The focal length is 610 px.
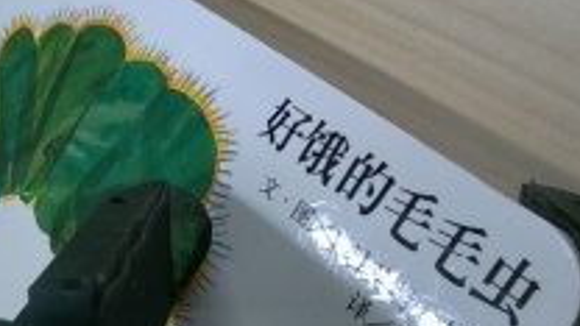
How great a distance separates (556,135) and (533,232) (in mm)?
46

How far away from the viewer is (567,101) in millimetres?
115

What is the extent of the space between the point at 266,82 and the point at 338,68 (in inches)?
1.63

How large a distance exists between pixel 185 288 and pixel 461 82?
69 mm

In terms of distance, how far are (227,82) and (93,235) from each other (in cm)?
3.7

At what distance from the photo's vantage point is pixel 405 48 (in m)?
0.13

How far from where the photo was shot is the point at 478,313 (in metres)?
0.08

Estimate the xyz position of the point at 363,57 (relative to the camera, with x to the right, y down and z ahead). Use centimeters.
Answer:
(1.6, -2.3, 13.5)

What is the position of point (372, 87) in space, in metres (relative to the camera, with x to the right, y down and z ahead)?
(0.018, -0.016, 0.133)

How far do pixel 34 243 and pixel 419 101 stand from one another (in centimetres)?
9.0

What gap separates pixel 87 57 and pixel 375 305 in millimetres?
90

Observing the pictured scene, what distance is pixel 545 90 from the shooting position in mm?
117

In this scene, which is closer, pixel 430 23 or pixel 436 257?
pixel 436 257

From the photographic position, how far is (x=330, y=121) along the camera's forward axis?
0.09m

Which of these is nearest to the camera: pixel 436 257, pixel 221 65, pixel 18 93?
pixel 436 257

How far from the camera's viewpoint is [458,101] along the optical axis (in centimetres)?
12.4

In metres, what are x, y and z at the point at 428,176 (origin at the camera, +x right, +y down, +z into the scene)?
(0.019, 0.002, 0.083)

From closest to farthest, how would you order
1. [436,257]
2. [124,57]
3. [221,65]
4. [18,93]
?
1. [436,257]
2. [221,65]
3. [124,57]
4. [18,93]

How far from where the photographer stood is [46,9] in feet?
0.51

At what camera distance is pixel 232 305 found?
0.10 metres

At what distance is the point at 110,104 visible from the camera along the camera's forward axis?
0.421 feet

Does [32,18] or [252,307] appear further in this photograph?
[32,18]
